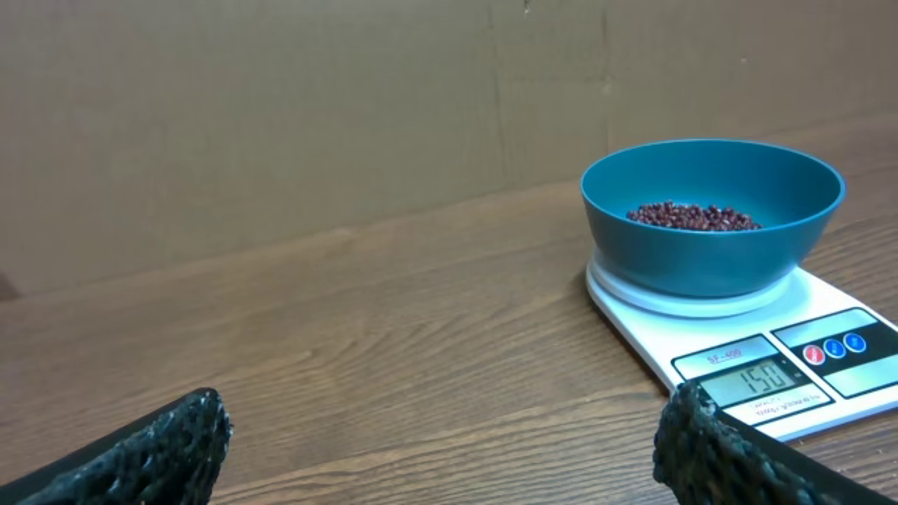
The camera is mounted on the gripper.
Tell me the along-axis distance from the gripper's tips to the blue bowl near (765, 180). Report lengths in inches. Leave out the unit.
11.1
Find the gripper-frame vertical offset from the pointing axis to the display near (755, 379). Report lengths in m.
0.117 down
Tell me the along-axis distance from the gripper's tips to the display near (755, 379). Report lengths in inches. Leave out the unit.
5.6
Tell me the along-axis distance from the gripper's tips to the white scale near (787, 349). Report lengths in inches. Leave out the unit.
6.3
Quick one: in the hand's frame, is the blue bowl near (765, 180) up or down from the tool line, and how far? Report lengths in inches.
1.3 down
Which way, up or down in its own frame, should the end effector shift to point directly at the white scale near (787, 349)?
down
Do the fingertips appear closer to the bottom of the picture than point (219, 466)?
no
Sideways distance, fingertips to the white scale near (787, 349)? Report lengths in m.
0.213 right
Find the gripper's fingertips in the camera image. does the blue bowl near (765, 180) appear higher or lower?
higher
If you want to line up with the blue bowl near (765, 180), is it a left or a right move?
right
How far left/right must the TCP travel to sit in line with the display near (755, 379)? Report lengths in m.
0.185 right
